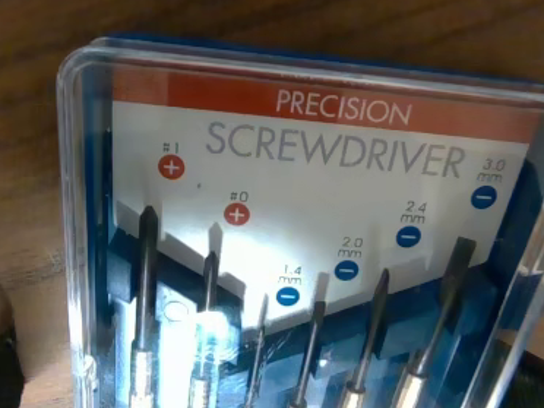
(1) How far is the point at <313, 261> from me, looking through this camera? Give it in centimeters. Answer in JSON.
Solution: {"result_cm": 8.3}
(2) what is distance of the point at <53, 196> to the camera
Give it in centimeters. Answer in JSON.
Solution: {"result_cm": 8.0}
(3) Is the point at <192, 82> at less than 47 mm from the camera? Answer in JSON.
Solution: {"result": false}
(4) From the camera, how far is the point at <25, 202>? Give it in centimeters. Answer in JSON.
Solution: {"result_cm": 8.0}
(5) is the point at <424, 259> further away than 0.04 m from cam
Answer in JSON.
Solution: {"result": true}
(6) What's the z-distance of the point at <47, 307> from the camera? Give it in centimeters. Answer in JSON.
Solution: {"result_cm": 8.9}
